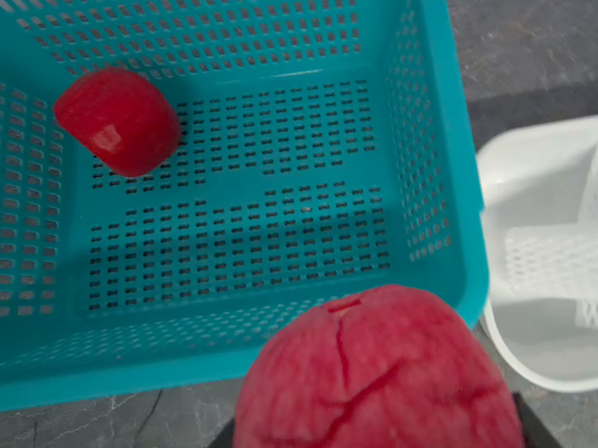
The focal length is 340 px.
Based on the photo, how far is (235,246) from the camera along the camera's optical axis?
1.018 feet

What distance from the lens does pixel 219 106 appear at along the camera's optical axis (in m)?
0.340

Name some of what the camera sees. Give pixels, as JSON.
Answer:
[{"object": "bare streaked apple", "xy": [379, 396]}]

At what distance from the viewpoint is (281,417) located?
6.4 cm

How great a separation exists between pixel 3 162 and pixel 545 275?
410mm

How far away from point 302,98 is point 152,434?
0.290 meters

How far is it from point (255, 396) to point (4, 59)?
0.362 m

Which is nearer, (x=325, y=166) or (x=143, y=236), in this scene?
(x=325, y=166)

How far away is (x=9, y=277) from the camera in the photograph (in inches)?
11.88

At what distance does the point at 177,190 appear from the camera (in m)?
0.332

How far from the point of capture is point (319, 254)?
0.292 metres

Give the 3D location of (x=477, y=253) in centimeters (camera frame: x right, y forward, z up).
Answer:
(9.6, 16.8, -1.5)

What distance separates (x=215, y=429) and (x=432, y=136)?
265 millimetres

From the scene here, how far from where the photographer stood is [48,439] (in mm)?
318

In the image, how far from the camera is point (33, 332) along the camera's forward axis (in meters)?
0.307

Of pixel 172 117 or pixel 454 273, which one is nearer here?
pixel 454 273

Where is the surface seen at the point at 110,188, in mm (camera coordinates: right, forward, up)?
(-161, 348, 30)
